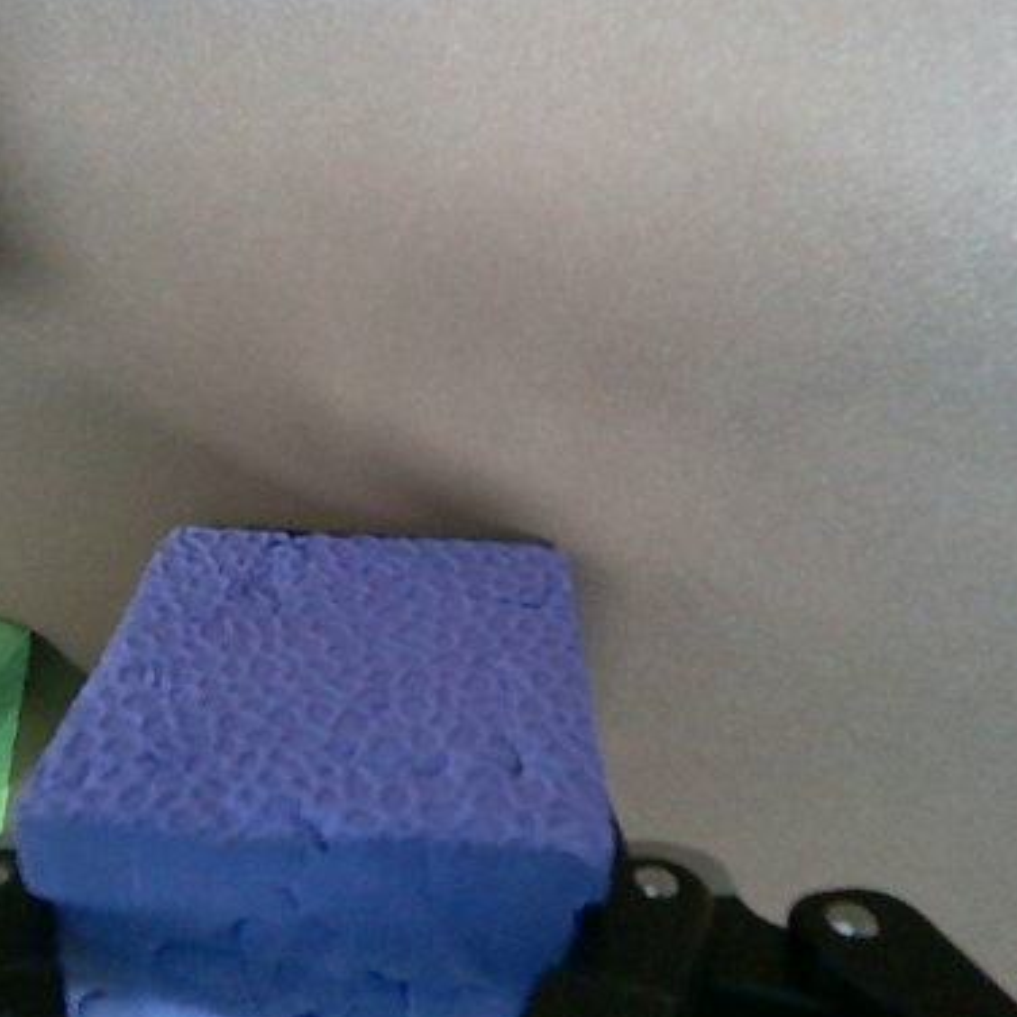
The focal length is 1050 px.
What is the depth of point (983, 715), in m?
0.161
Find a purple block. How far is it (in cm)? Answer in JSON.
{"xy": [317, 785], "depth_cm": 10.8}
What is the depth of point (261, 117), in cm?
14.1
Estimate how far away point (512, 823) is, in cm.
10.4
